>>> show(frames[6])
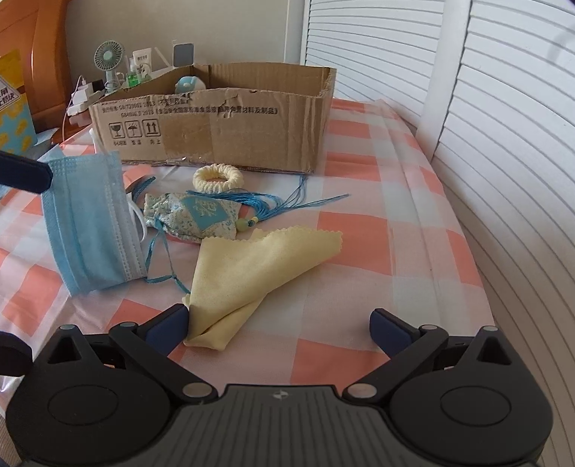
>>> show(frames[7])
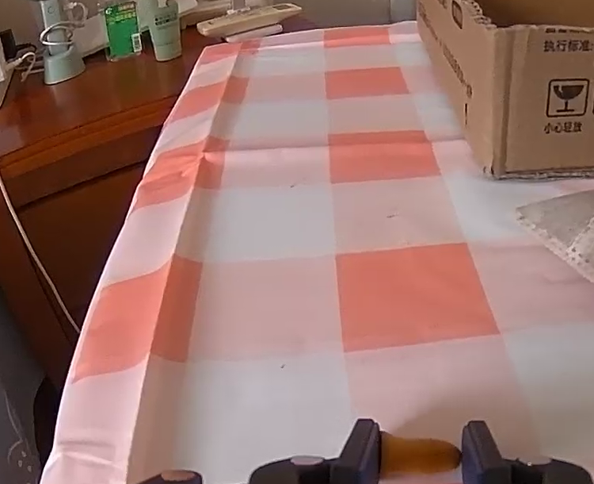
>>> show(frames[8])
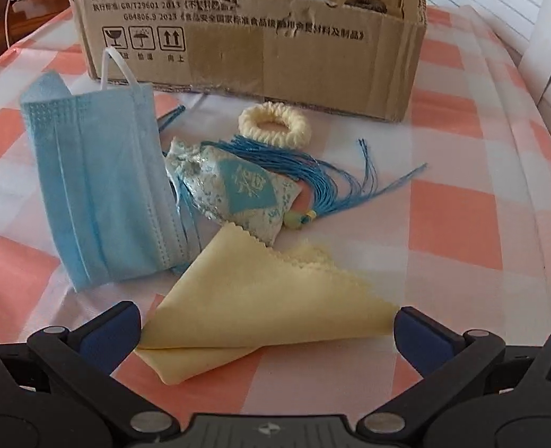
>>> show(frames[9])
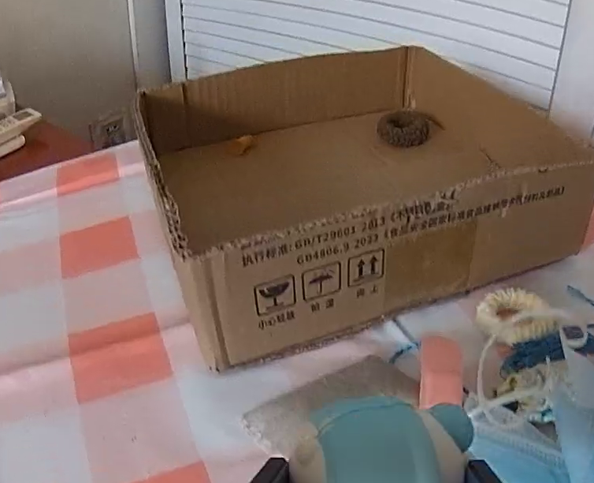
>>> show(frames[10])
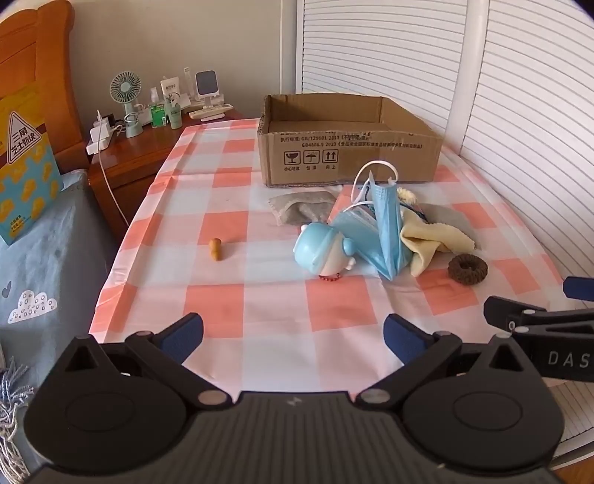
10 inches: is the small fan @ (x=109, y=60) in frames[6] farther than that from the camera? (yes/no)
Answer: yes
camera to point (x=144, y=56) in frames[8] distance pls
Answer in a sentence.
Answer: By my estimate, point (x=144, y=56) in frames[8] is 10.3 inches from the camera.
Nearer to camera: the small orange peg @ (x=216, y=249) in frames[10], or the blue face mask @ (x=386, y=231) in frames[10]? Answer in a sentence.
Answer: Of the small orange peg @ (x=216, y=249) in frames[10] and the blue face mask @ (x=386, y=231) in frames[10], the lower depth value goes to the blue face mask.
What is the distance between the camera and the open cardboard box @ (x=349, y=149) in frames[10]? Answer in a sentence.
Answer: Relative to the camera, the open cardboard box @ (x=349, y=149) in frames[10] sits at a depth of 13.1 inches.
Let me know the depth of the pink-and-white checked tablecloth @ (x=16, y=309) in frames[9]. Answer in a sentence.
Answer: The estimated depth of the pink-and-white checked tablecloth @ (x=16, y=309) in frames[9] from the camera is 13.9 inches.
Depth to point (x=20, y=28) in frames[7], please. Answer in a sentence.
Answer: The camera sees point (x=20, y=28) in frames[7] at a depth of 33.2 inches.
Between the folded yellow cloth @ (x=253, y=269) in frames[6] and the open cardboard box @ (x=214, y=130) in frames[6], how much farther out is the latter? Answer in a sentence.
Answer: From the camera, the open cardboard box @ (x=214, y=130) in frames[6] is more distant than the folded yellow cloth @ (x=253, y=269) in frames[6] by 3.7 inches.
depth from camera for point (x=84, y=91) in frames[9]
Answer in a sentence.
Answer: Relative to the camera, point (x=84, y=91) in frames[9] sits at a depth of 40.4 inches.
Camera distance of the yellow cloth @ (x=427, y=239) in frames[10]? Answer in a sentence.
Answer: The yellow cloth @ (x=427, y=239) in frames[10] appears at a camera distance of 9.2 inches.
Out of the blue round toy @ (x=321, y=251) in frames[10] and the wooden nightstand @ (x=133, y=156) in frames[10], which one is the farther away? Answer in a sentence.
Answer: Of the two, the blue round toy @ (x=321, y=251) in frames[10] and the wooden nightstand @ (x=133, y=156) in frames[10], the farther is the wooden nightstand.
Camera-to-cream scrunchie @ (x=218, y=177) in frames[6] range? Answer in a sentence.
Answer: Seen from the camera, the cream scrunchie @ (x=218, y=177) in frames[6] lies at a depth of 9.9 inches.
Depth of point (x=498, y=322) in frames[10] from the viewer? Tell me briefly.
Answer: The depth of point (x=498, y=322) in frames[10] is 5.1 inches.
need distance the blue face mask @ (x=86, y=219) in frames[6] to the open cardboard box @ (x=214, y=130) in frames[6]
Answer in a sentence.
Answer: The blue face mask @ (x=86, y=219) in frames[6] and the open cardboard box @ (x=214, y=130) in frames[6] sit about 5.7 inches from each other.
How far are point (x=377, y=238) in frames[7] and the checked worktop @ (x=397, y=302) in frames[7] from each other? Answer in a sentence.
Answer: From point (x=377, y=238) in frames[7] to the checked worktop @ (x=397, y=302) in frames[7] it is 1.6 inches.
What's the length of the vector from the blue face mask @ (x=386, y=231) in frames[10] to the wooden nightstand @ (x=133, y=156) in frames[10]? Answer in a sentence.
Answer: The actual distance between the blue face mask @ (x=386, y=231) in frames[10] and the wooden nightstand @ (x=133, y=156) in frames[10] is close to 25.5 inches.
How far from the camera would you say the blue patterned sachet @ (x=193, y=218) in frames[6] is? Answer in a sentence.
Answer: The distance between the lens and the blue patterned sachet @ (x=193, y=218) in frames[6] is 7.2 inches.
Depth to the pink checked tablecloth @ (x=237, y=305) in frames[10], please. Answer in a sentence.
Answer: By my estimate, the pink checked tablecloth @ (x=237, y=305) in frames[10] is 9.3 inches from the camera.
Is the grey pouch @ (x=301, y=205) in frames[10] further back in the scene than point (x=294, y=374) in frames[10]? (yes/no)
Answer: yes
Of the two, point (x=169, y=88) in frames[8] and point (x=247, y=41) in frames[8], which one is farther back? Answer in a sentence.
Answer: Comparing how far point (x=169, y=88) in frames[8] and point (x=247, y=41) in frames[8] are from the camera, the farther is point (x=169, y=88) in frames[8].
